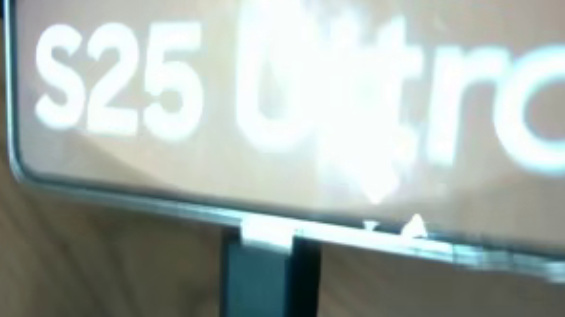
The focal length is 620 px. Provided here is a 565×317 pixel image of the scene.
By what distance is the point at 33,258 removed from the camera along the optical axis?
430mm

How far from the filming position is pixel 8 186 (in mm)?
476

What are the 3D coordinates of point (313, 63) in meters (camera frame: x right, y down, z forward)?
(0.003, -0.010, 0.066)

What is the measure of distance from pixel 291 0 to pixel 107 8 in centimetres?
2.3

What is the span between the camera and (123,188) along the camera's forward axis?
0.251ft

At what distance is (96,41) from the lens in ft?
0.248

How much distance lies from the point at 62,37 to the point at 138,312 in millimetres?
315

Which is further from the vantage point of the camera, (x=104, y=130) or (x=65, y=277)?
(x=65, y=277)

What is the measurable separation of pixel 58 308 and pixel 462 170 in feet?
1.272

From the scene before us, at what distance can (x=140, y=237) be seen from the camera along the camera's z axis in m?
0.391

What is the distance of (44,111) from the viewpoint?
8.0cm

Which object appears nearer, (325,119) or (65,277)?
(325,119)

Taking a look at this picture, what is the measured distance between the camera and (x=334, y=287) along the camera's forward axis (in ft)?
1.039

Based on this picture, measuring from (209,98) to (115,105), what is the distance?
0.013 m

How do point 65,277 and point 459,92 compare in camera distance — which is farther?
point 65,277

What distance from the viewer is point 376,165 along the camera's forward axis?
0.065m

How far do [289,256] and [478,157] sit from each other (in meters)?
0.026

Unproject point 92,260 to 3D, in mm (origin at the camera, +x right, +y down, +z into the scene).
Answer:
(-126, 68, 402)

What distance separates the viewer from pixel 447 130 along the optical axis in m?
0.063

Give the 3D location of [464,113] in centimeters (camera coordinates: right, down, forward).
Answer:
(1.8, -0.4, 6.3)
